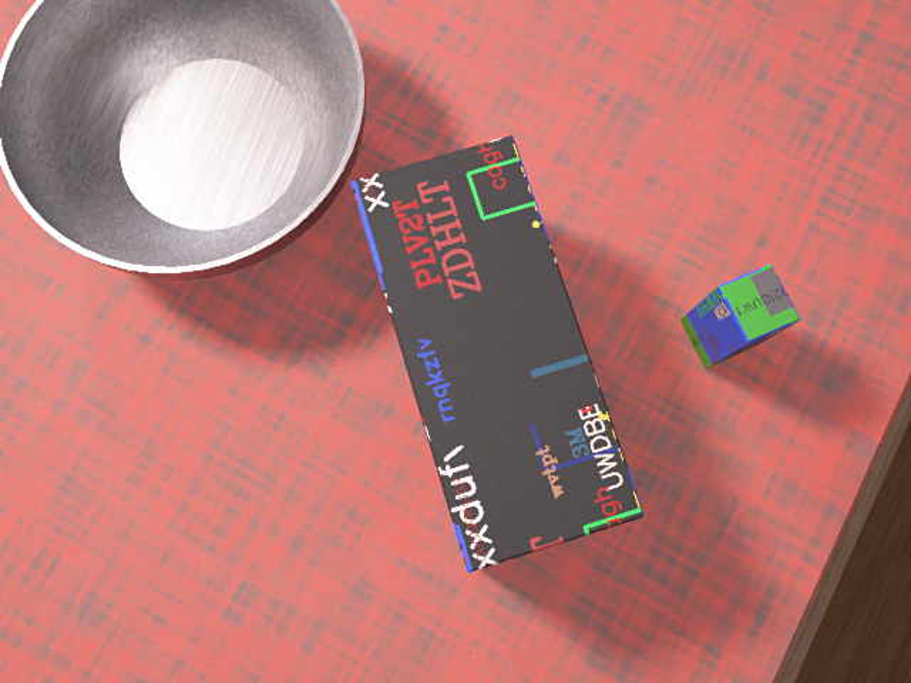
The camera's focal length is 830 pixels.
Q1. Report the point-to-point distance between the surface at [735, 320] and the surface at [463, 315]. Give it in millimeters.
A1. About 99 millimetres

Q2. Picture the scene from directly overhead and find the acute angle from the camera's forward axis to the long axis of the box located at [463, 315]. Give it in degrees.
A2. About 15 deg

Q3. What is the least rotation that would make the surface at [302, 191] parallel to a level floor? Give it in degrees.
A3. About 33 deg

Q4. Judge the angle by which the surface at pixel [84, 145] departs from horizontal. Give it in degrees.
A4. About 37 deg

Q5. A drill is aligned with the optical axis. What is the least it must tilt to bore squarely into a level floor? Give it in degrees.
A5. About 12 deg

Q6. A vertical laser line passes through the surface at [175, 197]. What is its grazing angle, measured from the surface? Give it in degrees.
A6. About 90 deg

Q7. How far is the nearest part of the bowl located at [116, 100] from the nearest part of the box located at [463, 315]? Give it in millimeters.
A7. About 11 millimetres

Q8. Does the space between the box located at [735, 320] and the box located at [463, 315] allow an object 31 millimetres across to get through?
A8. Yes

